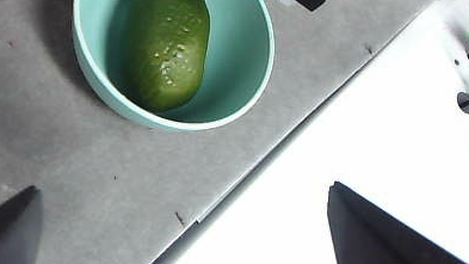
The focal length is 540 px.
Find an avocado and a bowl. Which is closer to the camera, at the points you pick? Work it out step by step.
Avocado: at (167, 43), depth ~ 30.1 cm
Bowl: at (240, 20), depth ~ 34.1 cm
Depths: 30.1 < 34.1
Closer: avocado
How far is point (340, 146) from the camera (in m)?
0.39
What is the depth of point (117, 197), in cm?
30.7
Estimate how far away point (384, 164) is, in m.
0.41
